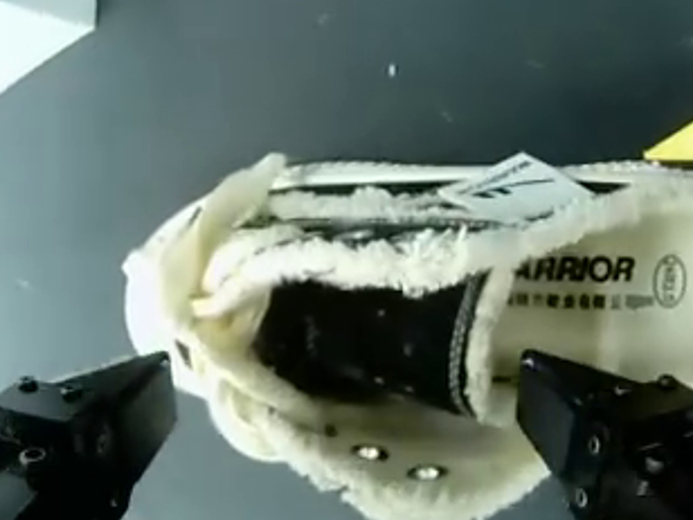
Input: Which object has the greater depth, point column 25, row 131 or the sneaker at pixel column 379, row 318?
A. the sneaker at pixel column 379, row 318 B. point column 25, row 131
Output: B
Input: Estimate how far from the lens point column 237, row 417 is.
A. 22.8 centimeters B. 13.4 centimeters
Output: B
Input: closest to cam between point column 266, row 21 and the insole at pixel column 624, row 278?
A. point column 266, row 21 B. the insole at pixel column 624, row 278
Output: B
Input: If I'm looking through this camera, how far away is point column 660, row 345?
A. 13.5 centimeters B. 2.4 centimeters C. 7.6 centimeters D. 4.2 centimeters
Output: A
